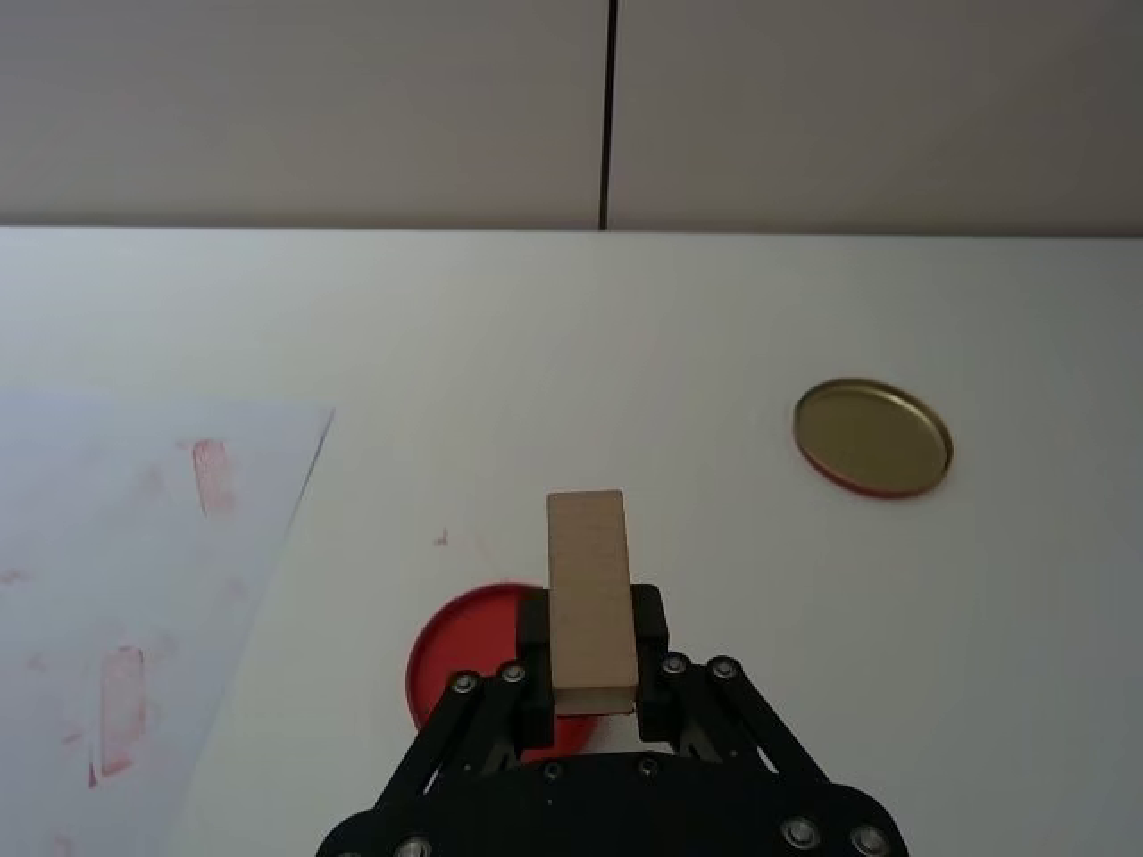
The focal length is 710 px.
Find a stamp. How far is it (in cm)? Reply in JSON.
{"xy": [588, 588], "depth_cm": 15.7}
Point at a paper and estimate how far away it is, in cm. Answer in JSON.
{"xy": [108, 536], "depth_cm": 26.9}
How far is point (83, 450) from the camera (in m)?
0.298
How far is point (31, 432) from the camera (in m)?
0.305
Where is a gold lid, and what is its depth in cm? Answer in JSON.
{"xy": [874, 434], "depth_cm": 30.8}
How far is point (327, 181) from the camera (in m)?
0.398
